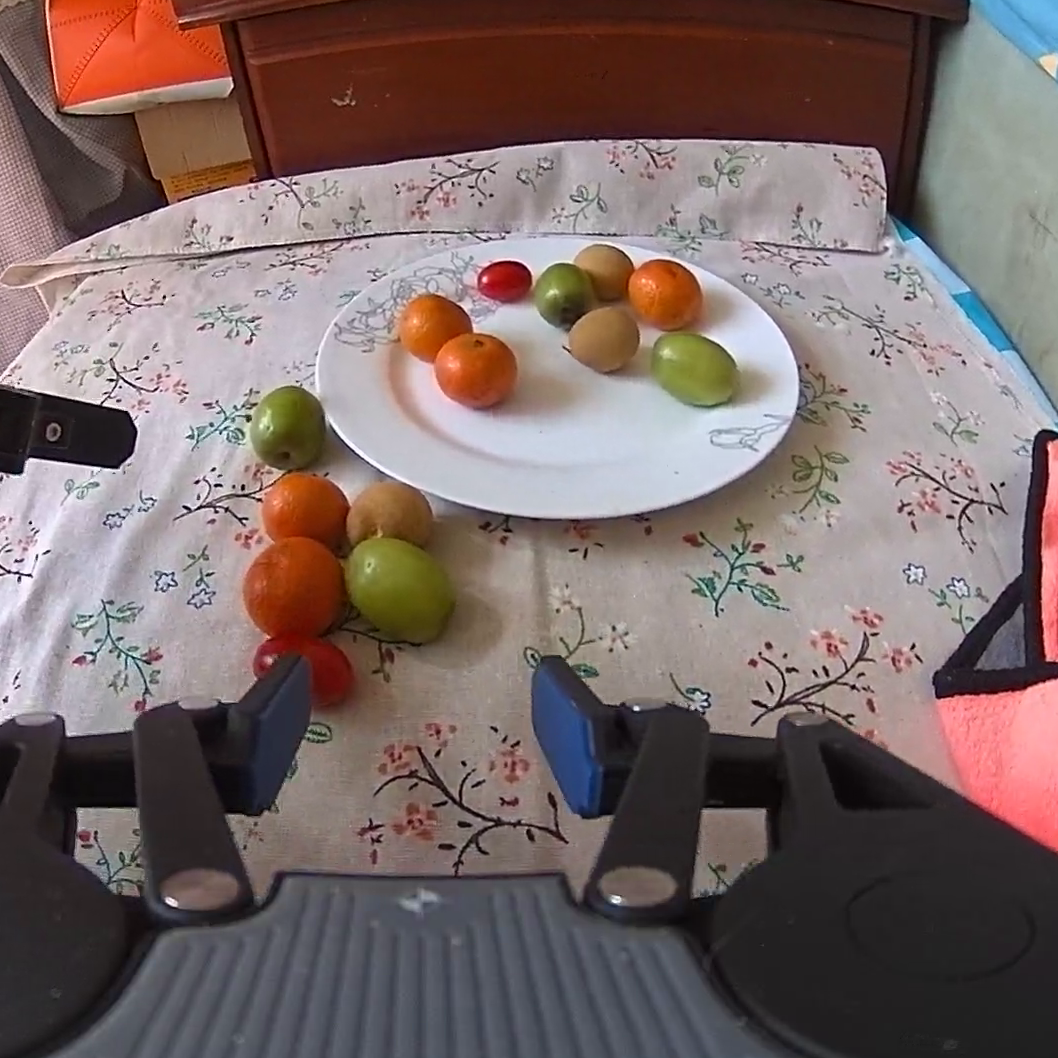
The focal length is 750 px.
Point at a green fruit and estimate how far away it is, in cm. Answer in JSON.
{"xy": [397, 583], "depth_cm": 21.6}
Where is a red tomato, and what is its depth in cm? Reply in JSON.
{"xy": [330, 669], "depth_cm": 20.9}
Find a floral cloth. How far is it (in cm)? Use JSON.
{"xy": [819, 583], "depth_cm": 22.1}
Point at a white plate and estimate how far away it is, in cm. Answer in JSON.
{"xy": [580, 443], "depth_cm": 27.5}
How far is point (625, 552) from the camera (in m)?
0.24
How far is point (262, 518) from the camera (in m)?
0.28
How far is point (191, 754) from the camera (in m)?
0.08
